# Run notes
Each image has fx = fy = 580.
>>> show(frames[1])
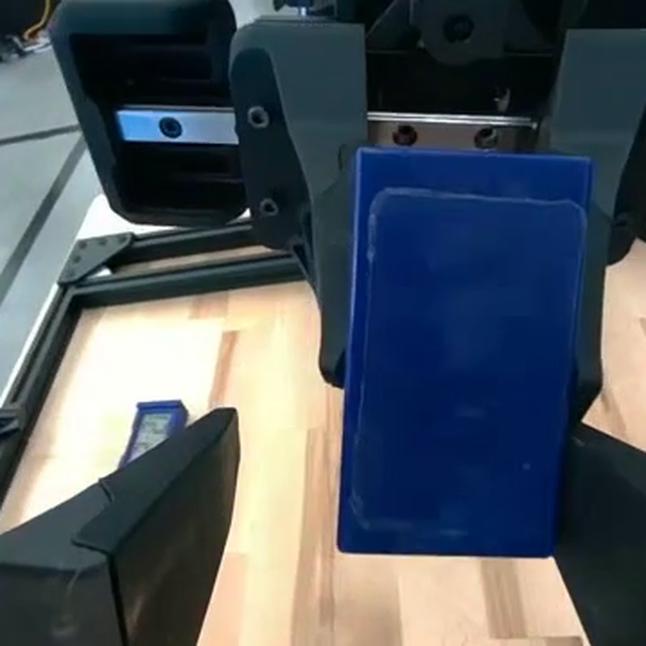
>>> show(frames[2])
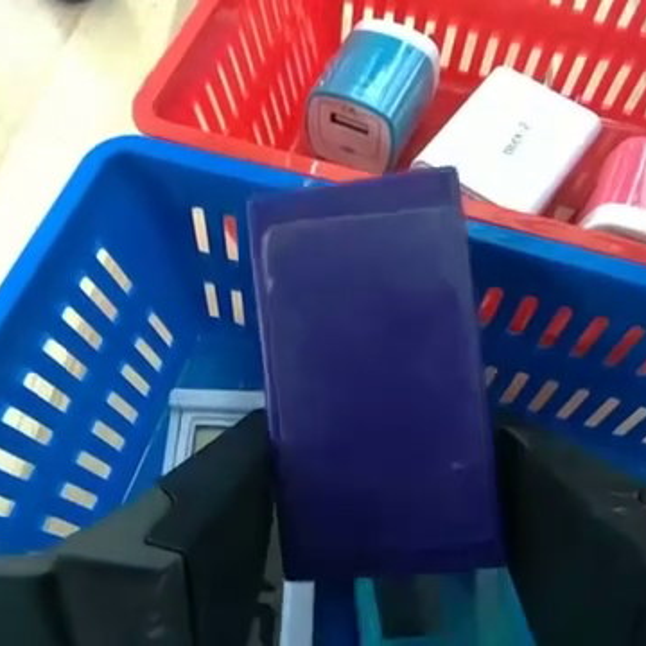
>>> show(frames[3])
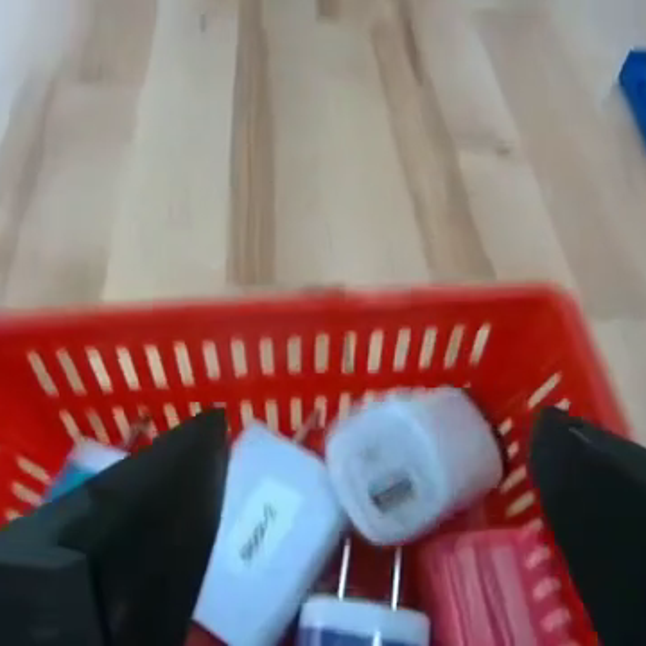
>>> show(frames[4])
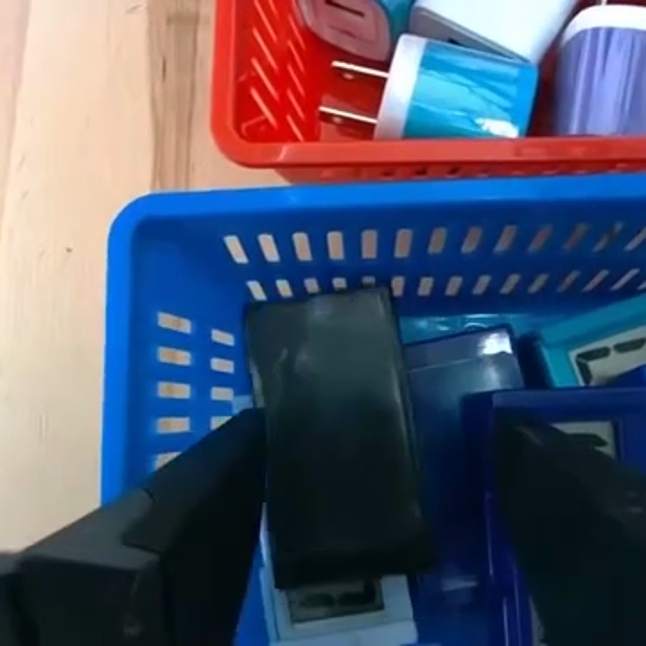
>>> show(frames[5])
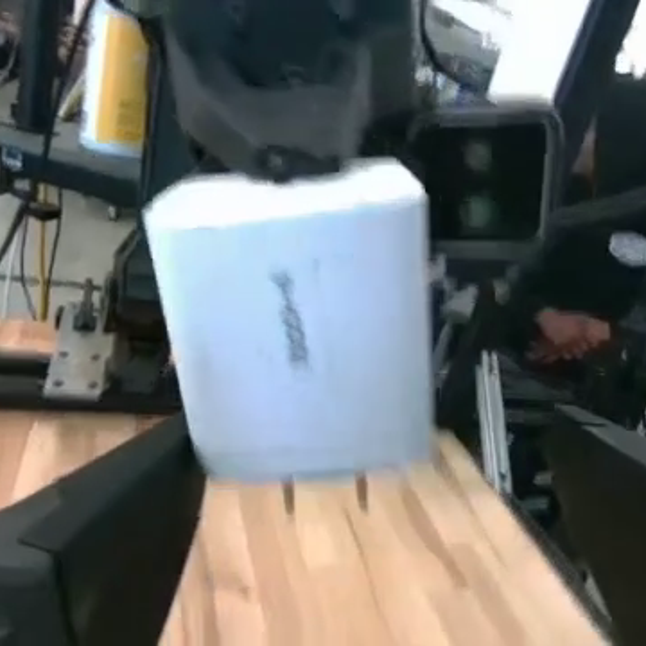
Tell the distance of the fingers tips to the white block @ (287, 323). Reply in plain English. Straight-line range from the fingertips to the white block @ (287, 323): 3.5 cm.
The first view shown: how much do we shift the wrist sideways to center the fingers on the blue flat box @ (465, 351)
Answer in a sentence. The arm's lateral step to align the jaws with the blue flat box @ (465, 351) is 0.9 cm to the right.
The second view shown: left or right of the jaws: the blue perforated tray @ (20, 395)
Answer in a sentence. To center on the blue perforated tray @ (20, 395), the arm must translate left.
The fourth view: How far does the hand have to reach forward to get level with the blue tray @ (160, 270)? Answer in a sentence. Measured along the approach axis, the fingertips are short of the blue tray @ (160, 270) by 0.9 cm.
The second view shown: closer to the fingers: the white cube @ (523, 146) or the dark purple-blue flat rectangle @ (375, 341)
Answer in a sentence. Among the white cube @ (523, 146) and the dark purple-blue flat rectangle @ (375, 341), the end effector's fingertips are closer to the dark purple-blue flat rectangle.
